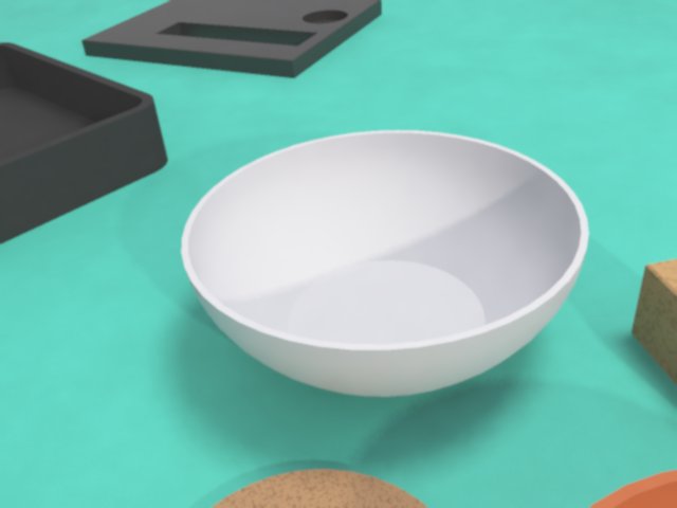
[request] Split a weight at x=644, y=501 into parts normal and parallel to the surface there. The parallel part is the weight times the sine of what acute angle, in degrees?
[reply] 74°
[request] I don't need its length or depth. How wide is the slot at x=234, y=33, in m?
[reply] 0.033 metres
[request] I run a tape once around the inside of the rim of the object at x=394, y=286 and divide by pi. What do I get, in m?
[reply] 0.136 metres
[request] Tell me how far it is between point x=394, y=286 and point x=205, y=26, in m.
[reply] 0.392 metres
